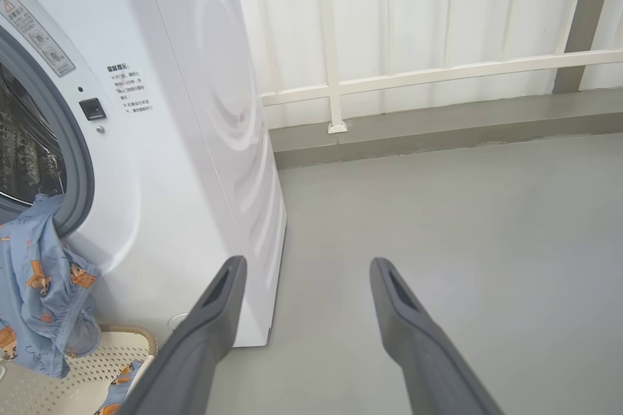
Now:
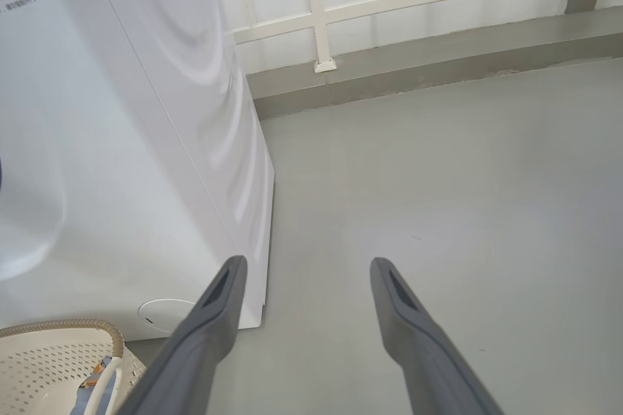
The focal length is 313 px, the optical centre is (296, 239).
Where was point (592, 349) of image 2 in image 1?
[543, 383]
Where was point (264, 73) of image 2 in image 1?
[284, 129]
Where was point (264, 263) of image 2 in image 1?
[272, 291]
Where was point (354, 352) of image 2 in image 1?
[343, 373]
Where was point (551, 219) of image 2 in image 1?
[520, 273]
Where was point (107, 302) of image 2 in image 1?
[145, 313]
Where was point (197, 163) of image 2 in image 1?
[232, 209]
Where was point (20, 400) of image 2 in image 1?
[54, 394]
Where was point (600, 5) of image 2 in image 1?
[584, 87]
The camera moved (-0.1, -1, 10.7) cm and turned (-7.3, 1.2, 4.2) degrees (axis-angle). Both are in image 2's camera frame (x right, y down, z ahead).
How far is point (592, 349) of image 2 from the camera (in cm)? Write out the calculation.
Same point in image 1: (543, 383)
Lens distortion: too large to triangulate
Depth by eye: about 38.6 cm
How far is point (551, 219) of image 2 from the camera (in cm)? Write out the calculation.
Same point in image 1: (520, 273)
Lens distortion: too large to triangulate
Depth by eye: about 53.7 cm
